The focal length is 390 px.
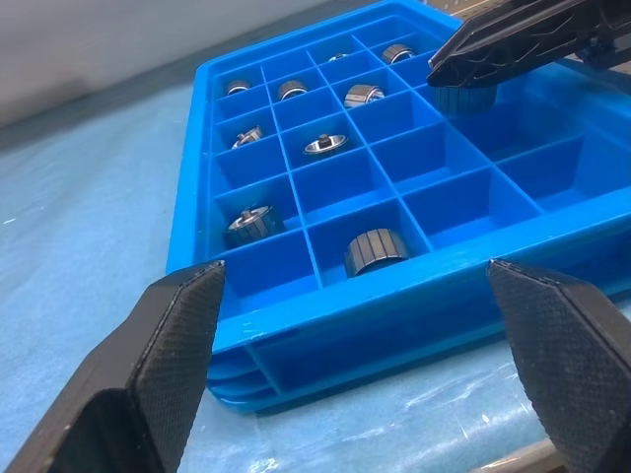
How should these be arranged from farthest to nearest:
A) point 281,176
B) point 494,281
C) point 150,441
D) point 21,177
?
point 21,177 > point 281,176 > point 494,281 > point 150,441

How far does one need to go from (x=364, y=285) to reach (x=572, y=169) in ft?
0.484

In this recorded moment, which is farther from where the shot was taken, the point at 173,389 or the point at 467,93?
the point at 467,93

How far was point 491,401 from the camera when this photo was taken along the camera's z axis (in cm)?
15.2

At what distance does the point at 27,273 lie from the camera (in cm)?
32.5

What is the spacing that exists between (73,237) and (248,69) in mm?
242

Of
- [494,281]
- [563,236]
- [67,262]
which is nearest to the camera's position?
[494,281]

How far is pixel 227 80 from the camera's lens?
41.6 cm

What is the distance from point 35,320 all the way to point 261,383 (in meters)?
0.218

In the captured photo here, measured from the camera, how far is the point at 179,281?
0.269 feet

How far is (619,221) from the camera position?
4.90 inches

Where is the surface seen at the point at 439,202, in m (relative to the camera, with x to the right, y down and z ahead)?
(0.065, -0.020, 0.203)

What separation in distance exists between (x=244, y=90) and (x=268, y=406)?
1.053 feet

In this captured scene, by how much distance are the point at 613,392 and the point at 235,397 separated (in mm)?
133

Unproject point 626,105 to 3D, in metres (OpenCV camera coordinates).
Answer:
(0.143, -0.062, 0.174)

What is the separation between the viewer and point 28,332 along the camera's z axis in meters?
0.267

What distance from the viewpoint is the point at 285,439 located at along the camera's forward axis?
0.163 meters

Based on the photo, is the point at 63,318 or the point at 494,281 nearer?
the point at 494,281

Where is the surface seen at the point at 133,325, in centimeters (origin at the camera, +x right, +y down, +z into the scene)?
(-3.3, 1.5, 6.9)

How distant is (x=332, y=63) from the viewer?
36.5cm

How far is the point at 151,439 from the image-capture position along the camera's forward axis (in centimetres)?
6.3

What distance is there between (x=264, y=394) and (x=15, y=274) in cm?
29.4

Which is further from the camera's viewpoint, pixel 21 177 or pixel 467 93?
pixel 21 177
